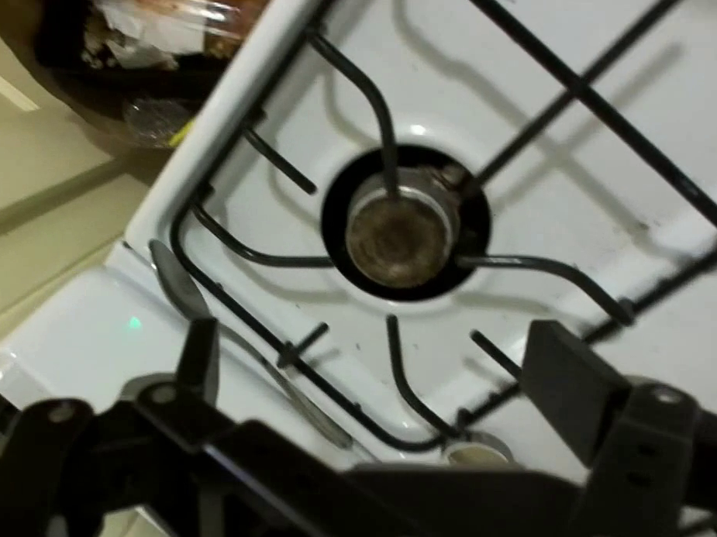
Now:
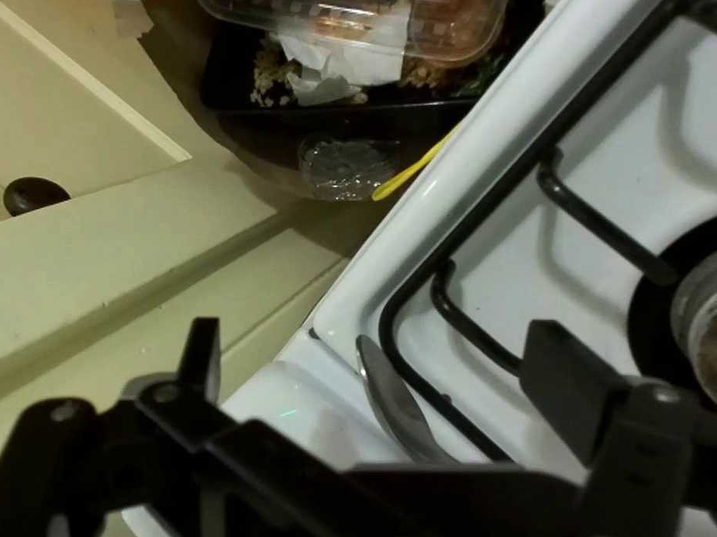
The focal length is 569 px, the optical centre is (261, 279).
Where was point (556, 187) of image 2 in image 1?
[254, 138]
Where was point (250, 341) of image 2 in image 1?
[88, 262]
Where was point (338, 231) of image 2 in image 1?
hidden
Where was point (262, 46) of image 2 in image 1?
[91, 13]
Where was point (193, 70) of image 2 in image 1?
[27, 30]
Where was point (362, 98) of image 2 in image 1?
[174, 64]
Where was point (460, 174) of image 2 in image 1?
[210, 126]
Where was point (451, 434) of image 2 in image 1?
[222, 308]
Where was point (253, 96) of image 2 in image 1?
[84, 56]
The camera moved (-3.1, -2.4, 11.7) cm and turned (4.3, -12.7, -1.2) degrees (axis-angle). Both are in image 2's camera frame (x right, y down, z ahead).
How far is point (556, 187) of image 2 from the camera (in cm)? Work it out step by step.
Match in image 1: (254, 138)
Lens distortion: small
With the camera's turn undone = (254, 138) rotated by (-4.3, 12.7, 1.2) degrees = (384, 181)
Shift in x = 384 − 556 = -172 px
Pixels from centre = 384 − 261 = 123 px
Depth = (focal length × move right − pixels from centre × move ahead) ÷ shift = (569 × (-3.1) − 123 × 11.7) ÷ (-172) = (-1763.9 − 1439.1) ÷ (-172) = -3203 ÷ (-172) = 18.6 cm
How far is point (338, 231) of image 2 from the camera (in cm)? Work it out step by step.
Match in image 1: hidden, so can't triangulate
Estimated depth ≈ 59.6 cm
